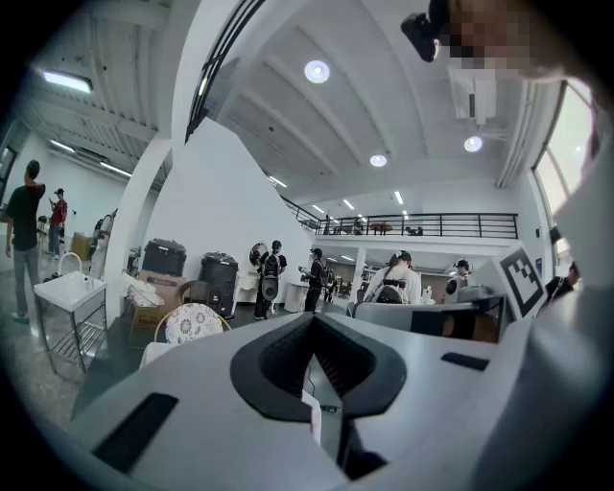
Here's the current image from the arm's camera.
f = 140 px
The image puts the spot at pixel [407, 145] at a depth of 4.1m.
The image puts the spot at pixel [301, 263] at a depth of 4.3m.
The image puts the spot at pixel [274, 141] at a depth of 5.3m.
